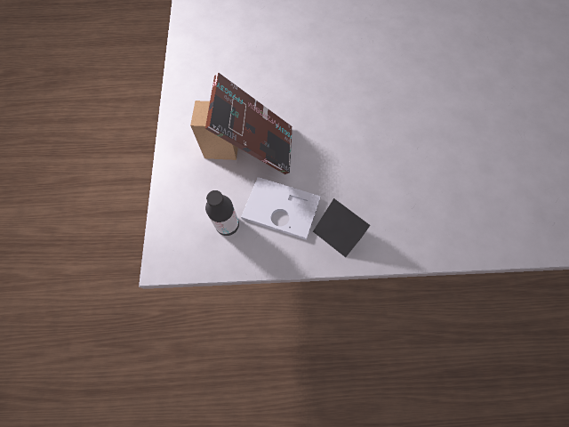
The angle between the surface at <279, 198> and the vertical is 90 deg.
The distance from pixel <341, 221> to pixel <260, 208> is 18.4cm.
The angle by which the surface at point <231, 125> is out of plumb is 43 deg.
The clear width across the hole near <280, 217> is 4.2cm.
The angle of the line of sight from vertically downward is 22 deg.
